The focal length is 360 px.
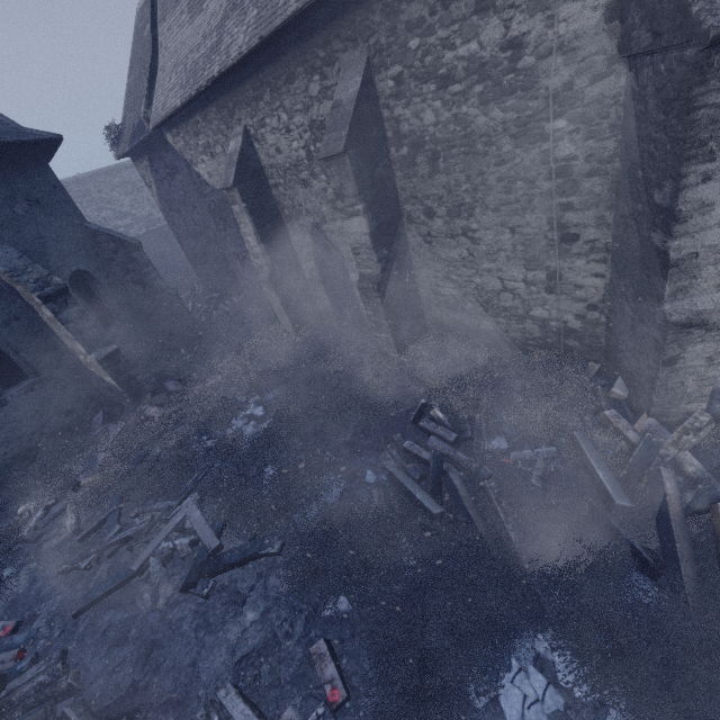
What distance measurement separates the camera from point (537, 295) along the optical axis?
6.55 m

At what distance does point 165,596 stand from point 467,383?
6316mm

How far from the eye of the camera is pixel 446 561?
446 cm

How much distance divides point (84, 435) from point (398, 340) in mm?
8895

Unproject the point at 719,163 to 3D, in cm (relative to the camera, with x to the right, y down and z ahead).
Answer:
(338, -184, 338)

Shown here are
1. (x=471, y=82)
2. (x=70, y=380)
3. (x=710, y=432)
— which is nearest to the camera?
(x=710, y=432)

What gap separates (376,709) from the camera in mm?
3576

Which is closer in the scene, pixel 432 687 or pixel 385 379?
pixel 432 687

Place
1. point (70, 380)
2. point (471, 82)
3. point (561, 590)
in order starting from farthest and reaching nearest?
point (70, 380) > point (471, 82) > point (561, 590)

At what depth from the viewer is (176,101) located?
9.84 meters

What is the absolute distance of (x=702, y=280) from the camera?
158 inches

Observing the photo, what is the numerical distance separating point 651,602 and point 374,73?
328 inches

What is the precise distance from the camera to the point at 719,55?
2.98 metres

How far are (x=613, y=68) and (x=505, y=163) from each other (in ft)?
5.24

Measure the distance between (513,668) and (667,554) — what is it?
81.5 inches

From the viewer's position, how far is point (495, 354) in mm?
7879

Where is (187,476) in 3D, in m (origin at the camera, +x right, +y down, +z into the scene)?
(-3.63, 2.45, 7.57)

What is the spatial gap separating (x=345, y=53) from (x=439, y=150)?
2388 mm

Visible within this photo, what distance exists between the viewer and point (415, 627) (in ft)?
13.7

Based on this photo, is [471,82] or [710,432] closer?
[710,432]

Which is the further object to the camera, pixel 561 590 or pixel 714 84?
pixel 561 590

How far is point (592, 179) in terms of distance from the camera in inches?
198

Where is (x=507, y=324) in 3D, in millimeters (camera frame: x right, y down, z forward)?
(3011, -721, 7328)
